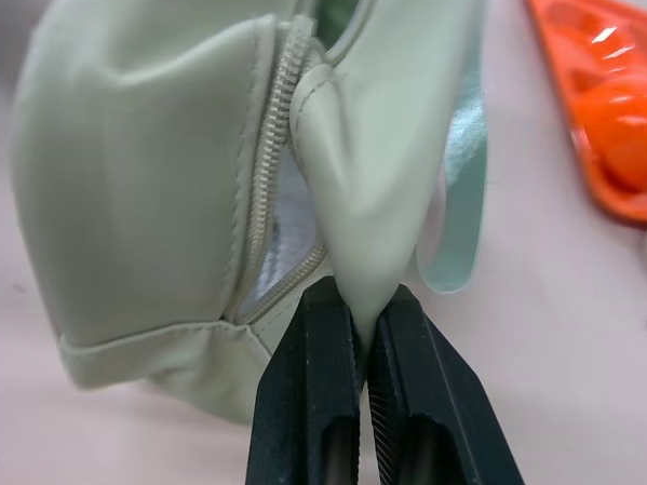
Input: Which of pixel [157, 151] and pixel [273, 322] is at the front, depth-wise?
Output: pixel [157, 151]
Input: Report the depth value at pixel [189, 136]. (in cm) Number only.
Output: 8.4
Input: what's the real distance pixel [157, 151] to pixel [325, 134]
(in cm) Number only.
Output: 3.4
Input: What is the Euclidean distance between pixel [461, 380] and pixel [189, 136], in cm? Number only.
Output: 6.6
